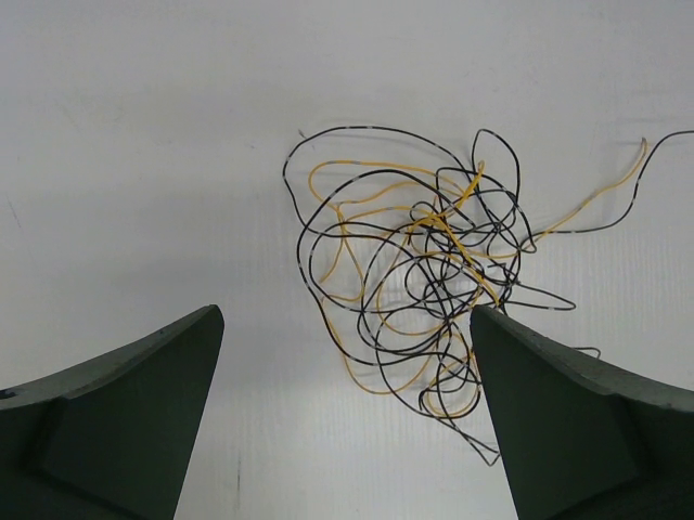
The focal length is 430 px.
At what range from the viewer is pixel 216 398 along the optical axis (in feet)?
0.940

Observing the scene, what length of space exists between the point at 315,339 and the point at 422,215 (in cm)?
11.1

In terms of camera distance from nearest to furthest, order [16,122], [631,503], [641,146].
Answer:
1. [631,503]
2. [16,122]
3. [641,146]

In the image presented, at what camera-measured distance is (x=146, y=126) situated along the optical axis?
27.5 cm

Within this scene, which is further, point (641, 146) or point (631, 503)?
point (641, 146)

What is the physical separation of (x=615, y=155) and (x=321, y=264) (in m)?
0.225

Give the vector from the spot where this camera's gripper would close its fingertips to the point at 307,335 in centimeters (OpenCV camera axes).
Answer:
(-1.6, 2.6, 13.7)

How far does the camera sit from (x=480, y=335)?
138 millimetres

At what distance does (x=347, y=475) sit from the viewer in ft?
0.966

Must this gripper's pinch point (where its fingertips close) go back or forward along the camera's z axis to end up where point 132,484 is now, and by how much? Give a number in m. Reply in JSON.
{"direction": "back", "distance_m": 0.058}

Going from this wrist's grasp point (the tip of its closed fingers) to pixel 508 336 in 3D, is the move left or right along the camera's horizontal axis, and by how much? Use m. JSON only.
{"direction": "right", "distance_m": 0.049}

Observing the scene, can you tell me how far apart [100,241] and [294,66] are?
0.170 m

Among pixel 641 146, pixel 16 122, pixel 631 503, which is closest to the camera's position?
pixel 631 503

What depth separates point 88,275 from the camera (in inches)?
10.86

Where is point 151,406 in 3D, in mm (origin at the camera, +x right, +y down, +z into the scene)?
(-42, 31, 99)

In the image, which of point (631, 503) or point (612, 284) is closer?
point (631, 503)

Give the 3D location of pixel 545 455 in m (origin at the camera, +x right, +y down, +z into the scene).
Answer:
(0.048, 0.041, 0.092)

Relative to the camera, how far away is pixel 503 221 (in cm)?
29.0

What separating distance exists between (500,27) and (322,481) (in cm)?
33.8

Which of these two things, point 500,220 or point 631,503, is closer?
point 631,503

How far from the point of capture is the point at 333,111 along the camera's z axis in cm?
28.2

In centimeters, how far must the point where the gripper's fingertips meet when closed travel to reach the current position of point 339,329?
14.0

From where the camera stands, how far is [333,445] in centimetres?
29.2

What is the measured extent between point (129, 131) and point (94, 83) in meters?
0.037

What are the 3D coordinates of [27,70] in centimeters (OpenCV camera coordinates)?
(-19.2, -12.8, 27.1)

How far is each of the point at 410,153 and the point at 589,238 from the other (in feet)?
0.468

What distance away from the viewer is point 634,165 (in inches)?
11.62
